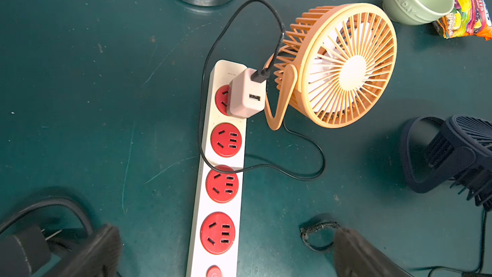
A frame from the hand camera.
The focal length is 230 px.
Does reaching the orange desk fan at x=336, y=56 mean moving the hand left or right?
right
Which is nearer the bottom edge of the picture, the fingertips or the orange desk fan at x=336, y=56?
The fingertips.
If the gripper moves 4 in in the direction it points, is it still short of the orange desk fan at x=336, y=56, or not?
Yes.
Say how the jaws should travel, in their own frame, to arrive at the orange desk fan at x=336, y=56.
Right: 4.4 in, up: 1.2 in, forward: 6.6 in.
